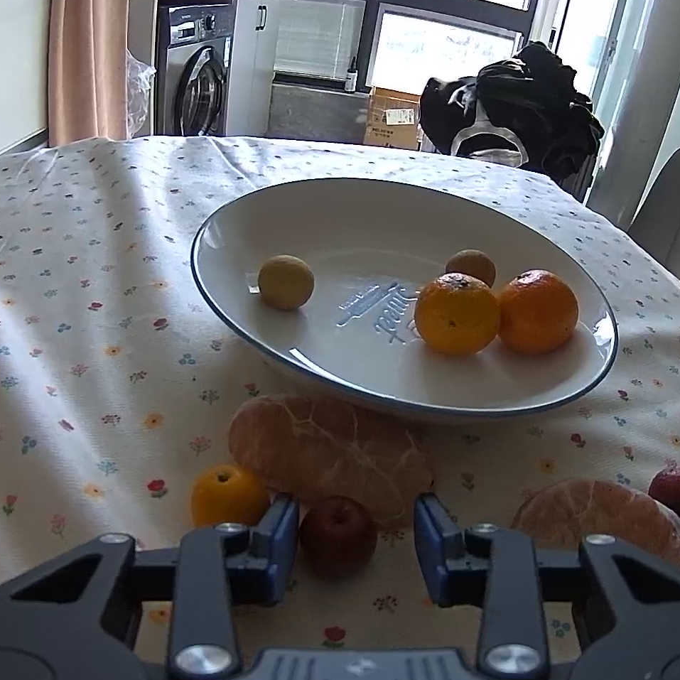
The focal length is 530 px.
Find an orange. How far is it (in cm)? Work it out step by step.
Position in the image: (457, 308)
Edges: (415, 314), (499, 314)
Apparent size = 499 - 415 = 84 px
True size ~ 4.0 cm
Distance from the camera = focal length * true size / apparent size = 530 * 4.0 / 84 = 25.2 cm
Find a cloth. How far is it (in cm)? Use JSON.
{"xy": [18, 378], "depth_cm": 19.0}
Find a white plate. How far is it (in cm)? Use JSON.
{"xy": [374, 240], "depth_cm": 31.3}
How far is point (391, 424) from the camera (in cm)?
18.6
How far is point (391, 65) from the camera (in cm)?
249.4
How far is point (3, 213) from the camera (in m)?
0.314
